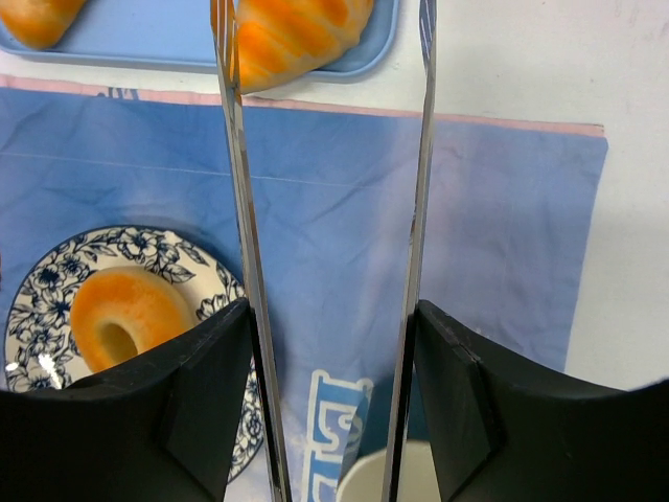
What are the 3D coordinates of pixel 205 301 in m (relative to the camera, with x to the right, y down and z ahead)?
(-0.093, 0.039, 0.305)

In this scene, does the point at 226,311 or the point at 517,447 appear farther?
the point at 226,311

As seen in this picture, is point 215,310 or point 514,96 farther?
point 215,310

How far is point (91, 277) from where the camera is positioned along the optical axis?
28.3 centimetres

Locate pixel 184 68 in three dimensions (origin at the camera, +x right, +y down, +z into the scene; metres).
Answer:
(-0.105, -0.130, 0.293)

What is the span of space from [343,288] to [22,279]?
25.8 centimetres

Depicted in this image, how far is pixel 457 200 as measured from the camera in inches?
11.01

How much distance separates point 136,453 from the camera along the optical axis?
0.06 meters

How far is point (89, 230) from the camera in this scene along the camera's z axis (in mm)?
293

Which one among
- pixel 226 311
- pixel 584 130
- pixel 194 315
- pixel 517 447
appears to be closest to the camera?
pixel 517 447

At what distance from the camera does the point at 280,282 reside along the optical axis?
0.984 ft

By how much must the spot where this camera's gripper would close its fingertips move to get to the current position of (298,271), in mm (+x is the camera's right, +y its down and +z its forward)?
(-23, -5, 149)

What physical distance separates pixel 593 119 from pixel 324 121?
0.576 feet

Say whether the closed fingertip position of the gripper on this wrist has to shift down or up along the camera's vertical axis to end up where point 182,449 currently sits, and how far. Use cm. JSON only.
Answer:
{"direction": "down", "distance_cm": 1.9}

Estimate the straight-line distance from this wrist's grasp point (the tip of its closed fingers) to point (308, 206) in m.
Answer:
0.15

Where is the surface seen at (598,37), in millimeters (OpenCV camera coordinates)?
(170, -135, 259)

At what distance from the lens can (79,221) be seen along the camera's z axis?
315 millimetres

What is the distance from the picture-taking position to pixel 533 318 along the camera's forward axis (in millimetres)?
281

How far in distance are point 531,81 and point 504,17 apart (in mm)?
45

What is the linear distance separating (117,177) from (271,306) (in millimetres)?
151

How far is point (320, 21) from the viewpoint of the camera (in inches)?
9.19

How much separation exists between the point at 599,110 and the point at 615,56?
0.03 meters

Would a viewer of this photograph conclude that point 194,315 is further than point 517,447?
Yes

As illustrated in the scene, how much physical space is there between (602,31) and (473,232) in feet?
0.49

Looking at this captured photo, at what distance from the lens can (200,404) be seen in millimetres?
92

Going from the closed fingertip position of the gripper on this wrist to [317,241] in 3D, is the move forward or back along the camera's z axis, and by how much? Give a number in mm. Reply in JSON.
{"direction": "forward", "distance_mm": 145}

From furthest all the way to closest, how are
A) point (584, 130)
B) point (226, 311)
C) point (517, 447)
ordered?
point (584, 130), point (226, 311), point (517, 447)
